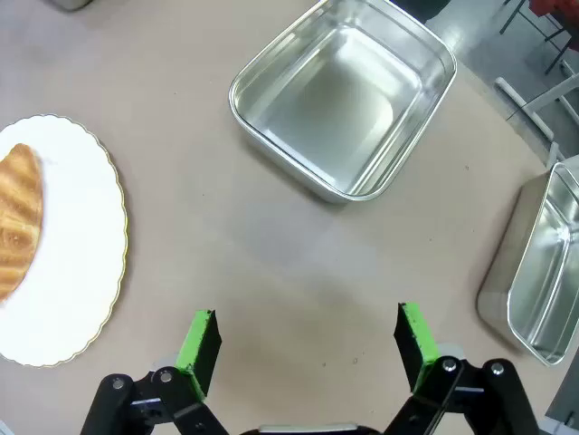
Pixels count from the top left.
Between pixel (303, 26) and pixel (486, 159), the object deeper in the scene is pixel (486, 159).
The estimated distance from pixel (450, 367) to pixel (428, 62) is 10.6 inches.
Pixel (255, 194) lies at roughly 10.2 inches from the camera.
